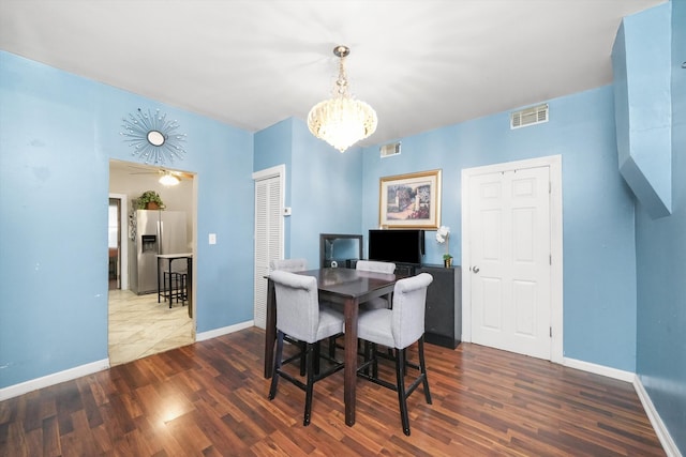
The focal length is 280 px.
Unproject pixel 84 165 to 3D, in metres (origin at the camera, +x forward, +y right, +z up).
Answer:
(2.54, -2.36, 0.58)

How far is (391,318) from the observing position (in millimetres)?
2002

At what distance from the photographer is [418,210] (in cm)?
383

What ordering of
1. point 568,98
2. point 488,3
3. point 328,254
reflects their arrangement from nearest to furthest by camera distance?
point 488,3 < point 568,98 < point 328,254

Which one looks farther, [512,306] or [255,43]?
[512,306]

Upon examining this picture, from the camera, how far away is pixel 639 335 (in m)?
2.34

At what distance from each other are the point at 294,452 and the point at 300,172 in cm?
275

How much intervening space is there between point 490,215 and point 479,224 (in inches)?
6.0

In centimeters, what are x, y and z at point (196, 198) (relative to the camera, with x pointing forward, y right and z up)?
(336, -176, 36)

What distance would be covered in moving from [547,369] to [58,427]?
3.92 metres

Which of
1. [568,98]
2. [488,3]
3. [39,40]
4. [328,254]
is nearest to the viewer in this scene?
[488,3]

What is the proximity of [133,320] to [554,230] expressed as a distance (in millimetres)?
5461

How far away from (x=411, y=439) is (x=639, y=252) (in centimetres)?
241

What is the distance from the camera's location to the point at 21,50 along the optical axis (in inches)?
85.4

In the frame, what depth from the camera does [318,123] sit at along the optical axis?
2.14 meters

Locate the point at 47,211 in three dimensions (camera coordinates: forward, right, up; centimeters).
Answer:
(235, -249, 14)

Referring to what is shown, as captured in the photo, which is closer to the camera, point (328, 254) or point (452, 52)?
point (452, 52)

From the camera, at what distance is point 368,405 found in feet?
6.88

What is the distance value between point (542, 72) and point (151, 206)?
6.73m

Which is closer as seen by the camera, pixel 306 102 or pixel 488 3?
pixel 488 3

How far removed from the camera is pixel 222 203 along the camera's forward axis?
362 cm

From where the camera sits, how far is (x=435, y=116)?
333cm

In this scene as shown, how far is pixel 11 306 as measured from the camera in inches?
86.4
